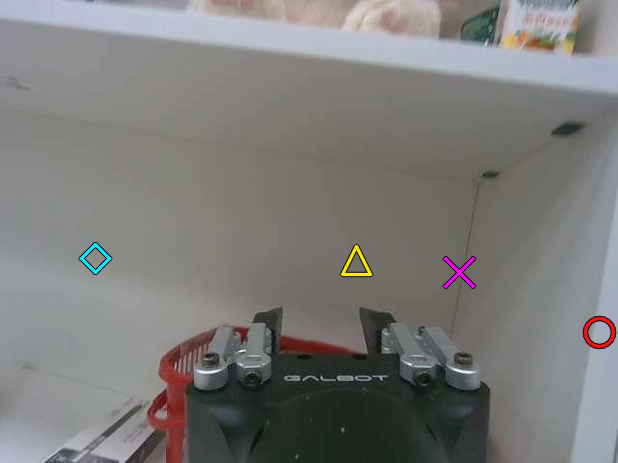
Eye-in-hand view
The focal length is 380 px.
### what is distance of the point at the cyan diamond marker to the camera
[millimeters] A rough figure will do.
477

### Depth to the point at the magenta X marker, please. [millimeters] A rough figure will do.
410

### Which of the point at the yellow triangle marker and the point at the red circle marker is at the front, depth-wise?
point at the red circle marker

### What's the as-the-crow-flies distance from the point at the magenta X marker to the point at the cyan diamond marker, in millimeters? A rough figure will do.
442

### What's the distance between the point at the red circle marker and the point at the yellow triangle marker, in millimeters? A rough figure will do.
271

